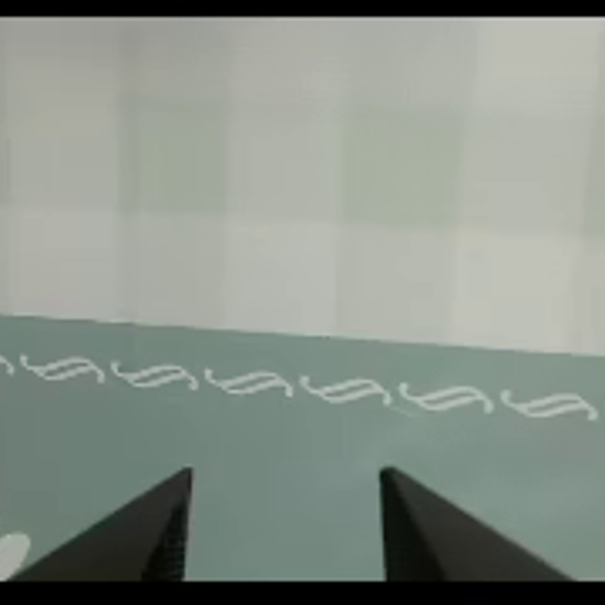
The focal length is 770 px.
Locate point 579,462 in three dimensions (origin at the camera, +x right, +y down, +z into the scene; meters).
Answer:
(0.100, 0.058, 0.278)

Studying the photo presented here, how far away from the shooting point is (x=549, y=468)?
27.9cm

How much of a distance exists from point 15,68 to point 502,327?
7.87 inches

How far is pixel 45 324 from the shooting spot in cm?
29.4

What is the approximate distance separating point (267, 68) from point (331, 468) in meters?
0.147

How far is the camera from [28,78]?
11.18 inches

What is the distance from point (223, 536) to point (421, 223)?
0.141 meters

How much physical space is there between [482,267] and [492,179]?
0.030 metres

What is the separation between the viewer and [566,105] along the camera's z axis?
26.5 cm

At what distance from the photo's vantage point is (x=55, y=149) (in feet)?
0.938

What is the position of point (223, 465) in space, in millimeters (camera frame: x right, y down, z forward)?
(-30, 63, 292)

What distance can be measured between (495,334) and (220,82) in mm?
133

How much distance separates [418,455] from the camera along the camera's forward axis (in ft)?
0.932

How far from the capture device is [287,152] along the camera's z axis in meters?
0.277

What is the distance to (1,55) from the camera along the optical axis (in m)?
0.284

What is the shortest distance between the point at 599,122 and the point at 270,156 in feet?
0.367

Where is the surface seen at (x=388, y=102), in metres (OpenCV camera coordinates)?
(0.030, -0.069, 0.271)

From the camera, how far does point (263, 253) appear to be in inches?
11.10
